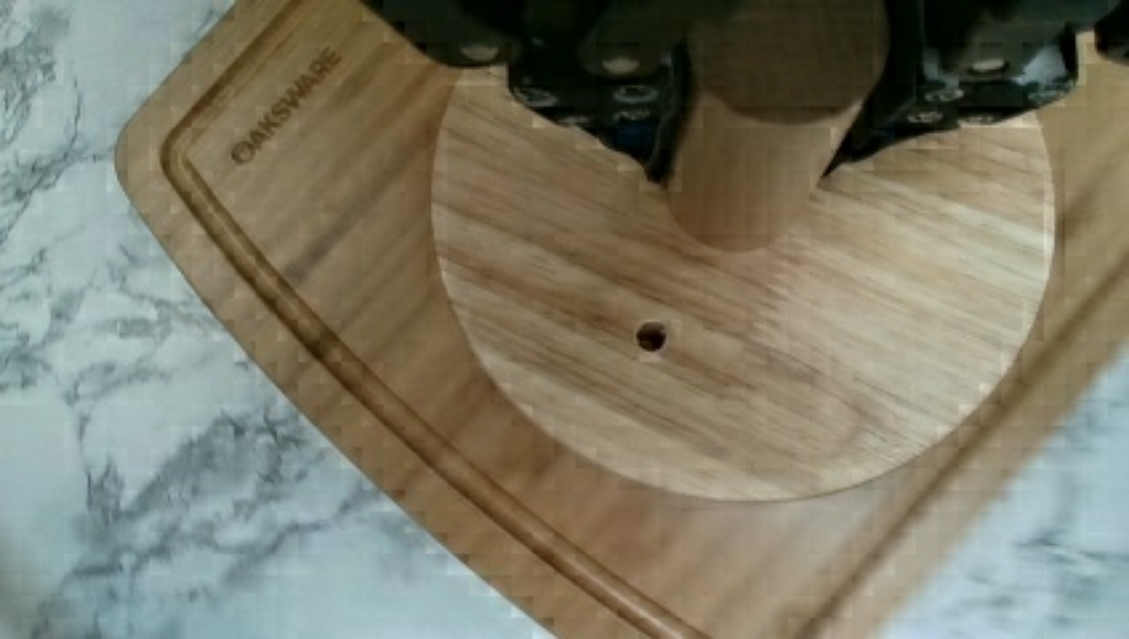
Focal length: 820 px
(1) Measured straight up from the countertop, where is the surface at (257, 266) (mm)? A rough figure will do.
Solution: ~20 millimetres
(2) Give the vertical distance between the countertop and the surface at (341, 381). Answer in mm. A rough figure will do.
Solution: ~20 millimetres
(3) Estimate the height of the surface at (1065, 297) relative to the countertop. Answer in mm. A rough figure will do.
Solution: ~19 millimetres
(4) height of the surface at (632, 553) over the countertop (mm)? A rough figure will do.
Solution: ~18 millimetres
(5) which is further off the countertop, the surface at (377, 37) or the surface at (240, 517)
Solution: the surface at (377, 37)
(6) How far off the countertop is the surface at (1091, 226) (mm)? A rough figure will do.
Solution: ~20 millimetres
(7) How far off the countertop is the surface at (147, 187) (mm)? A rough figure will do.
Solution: ~21 millimetres
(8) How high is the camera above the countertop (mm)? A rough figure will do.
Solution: ~280 millimetres
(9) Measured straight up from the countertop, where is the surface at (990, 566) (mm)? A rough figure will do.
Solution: ~0 millimetres
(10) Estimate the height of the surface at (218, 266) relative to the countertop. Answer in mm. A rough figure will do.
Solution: ~21 millimetres
